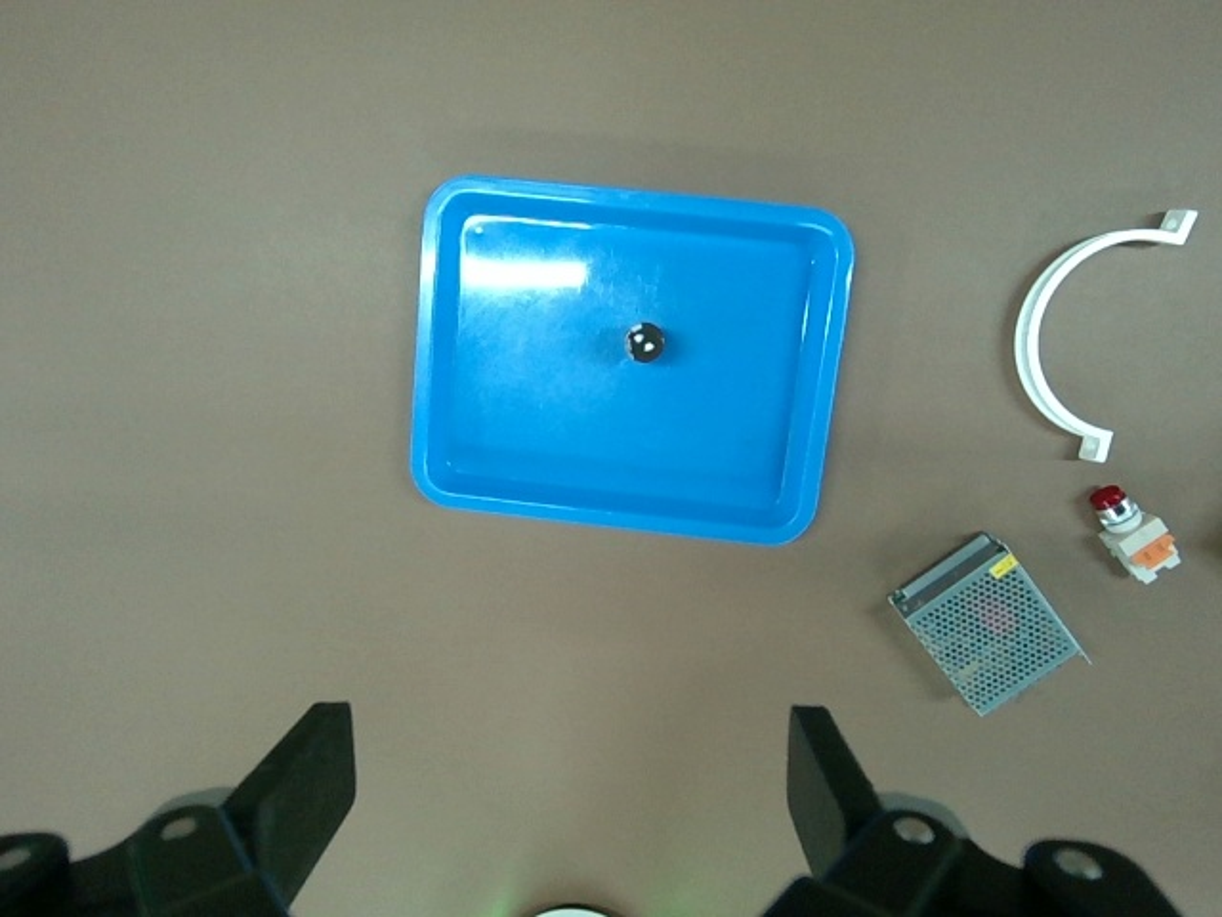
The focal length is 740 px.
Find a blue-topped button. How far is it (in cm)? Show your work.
Pixel: (631, 348)
Edge pixels: (419, 335), (835, 380)
Apparent size = √((835 - 419)² + (380 - 335)²) = 418 px
True size ≈ 33.3 cm
Distance = focal length · true size / apparent size = 740 · 33.3 / 418 = 59.0 cm
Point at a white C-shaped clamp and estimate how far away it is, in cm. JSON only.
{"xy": [1177, 224], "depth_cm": 54.8}
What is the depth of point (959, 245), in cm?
58.3
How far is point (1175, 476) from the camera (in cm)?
60.5
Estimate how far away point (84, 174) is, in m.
0.609
